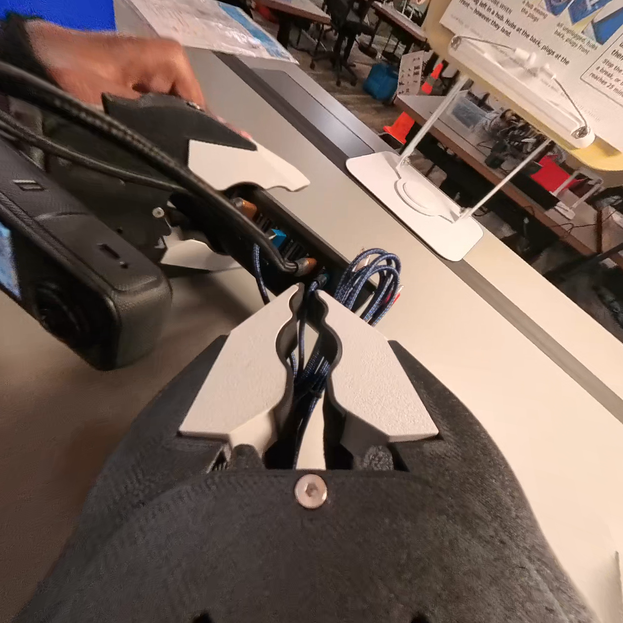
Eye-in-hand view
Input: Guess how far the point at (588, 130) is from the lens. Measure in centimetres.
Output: Approx. 29.2 centimetres
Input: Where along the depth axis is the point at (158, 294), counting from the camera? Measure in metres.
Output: Approx. 0.085 metres
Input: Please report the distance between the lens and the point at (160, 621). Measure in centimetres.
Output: Approx. 3.7 centimetres
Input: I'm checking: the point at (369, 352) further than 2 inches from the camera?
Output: Yes
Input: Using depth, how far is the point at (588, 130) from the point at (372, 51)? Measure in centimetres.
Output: Approx. 629.2 centimetres
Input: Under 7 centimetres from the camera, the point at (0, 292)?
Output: No
